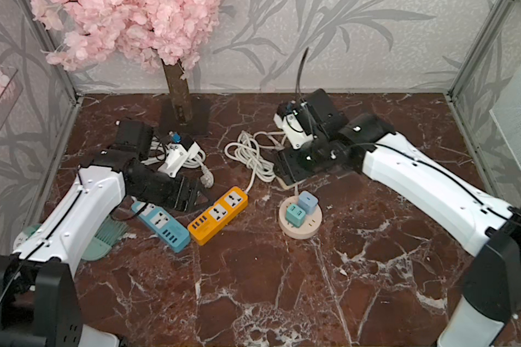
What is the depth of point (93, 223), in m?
0.533
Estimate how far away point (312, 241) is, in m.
0.929
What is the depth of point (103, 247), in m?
0.916
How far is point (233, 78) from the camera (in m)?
1.235
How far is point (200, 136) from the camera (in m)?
1.144
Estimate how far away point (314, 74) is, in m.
1.228
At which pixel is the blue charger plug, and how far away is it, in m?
(307, 203), 0.922 m
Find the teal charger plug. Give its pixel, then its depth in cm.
(293, 216), 89.4 cm
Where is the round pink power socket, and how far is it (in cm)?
(312, 224), 92.8 cm
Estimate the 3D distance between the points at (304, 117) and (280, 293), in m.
0.418
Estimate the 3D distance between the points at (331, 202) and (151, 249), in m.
0.445
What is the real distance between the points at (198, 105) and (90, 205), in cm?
69.6
